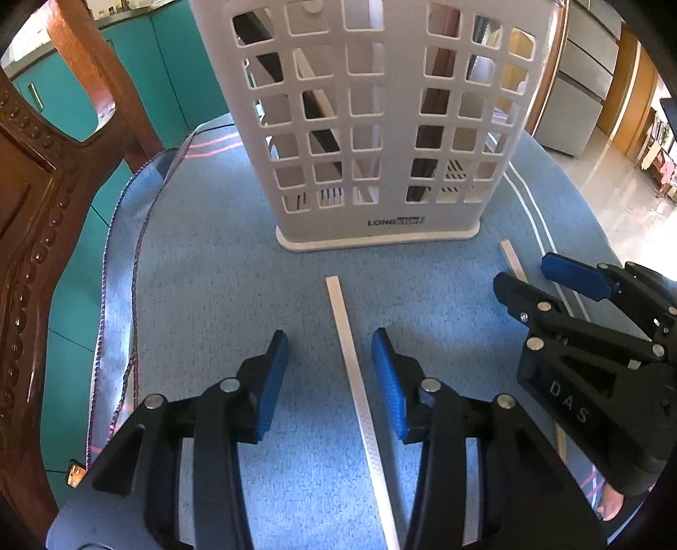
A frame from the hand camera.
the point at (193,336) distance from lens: 13 centimeters
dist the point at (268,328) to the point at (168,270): 8 centimeters
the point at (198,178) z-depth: 19 centimeters
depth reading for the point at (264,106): 8 centimeters
